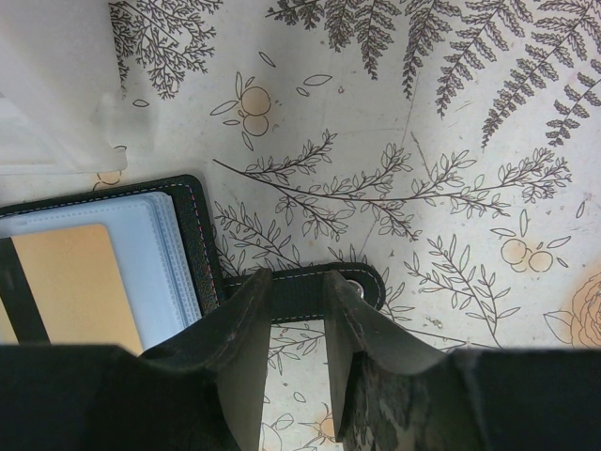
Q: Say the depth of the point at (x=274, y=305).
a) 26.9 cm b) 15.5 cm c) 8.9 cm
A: b) 15.5 cm
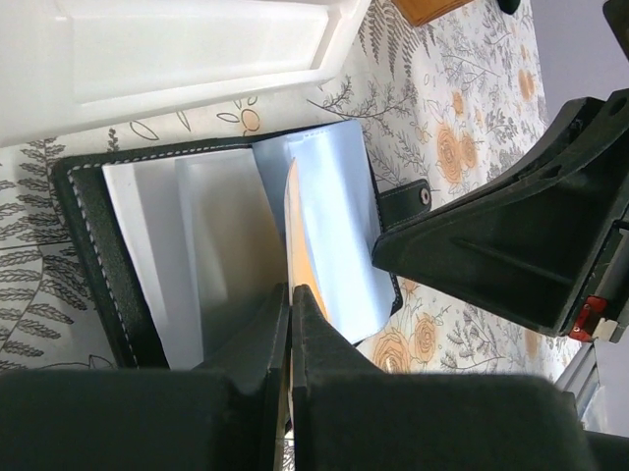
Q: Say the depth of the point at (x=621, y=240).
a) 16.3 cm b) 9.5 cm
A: a) 16.3 cm
